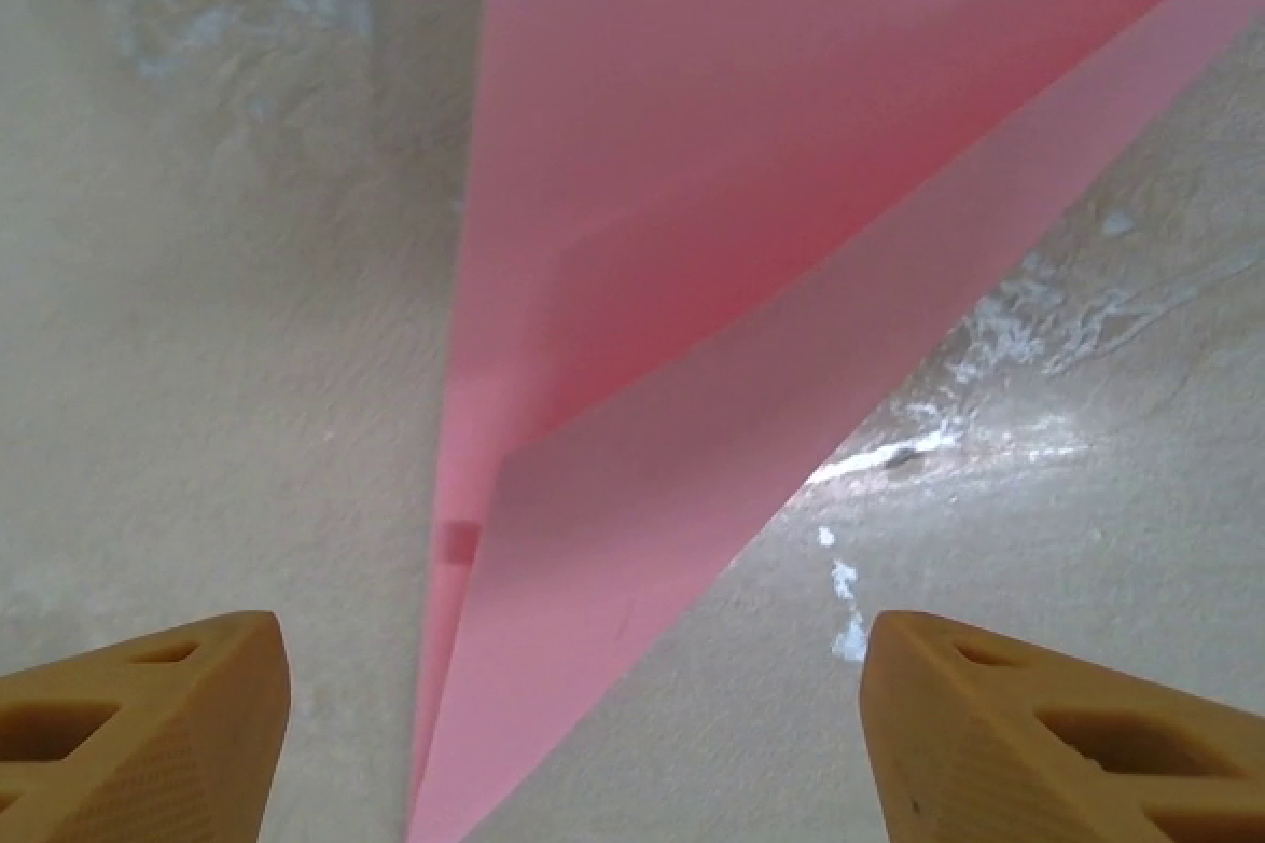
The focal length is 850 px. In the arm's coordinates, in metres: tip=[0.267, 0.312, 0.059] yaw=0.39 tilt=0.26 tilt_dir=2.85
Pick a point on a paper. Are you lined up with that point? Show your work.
Paper: at (802, 76)
Going straight down, the gripper lands at: (632, 480)
Offset right in the picture: about 0.022 m
Offset up in the picture: about 0.061 m
Picture right, in the arm's axes = (cos(yaw), sin(yaw)) = (cos(0.39), sin(0.39)) = (0.925, 0.380)
Picture up, in the arm's axes = (-sin(yaw), cos(yaw)) = (-0.380, 0.925)
Move = offset right * picture right + offset up * picture up = 0.022 * (0.925, 0.380) + 0.061 * (-0.380, 0.925) = (-0.003, 0.065) m
New position = tip + move = (0.267, 0.312) + (-0.003, 0.065) = (0.264, 0.377) m
Distance to move = sqrt((-0.003)^2 + 0.065^2) = 0.065 m
Lined up (within 0.02 m)? 0.065 >= 0.02, so no
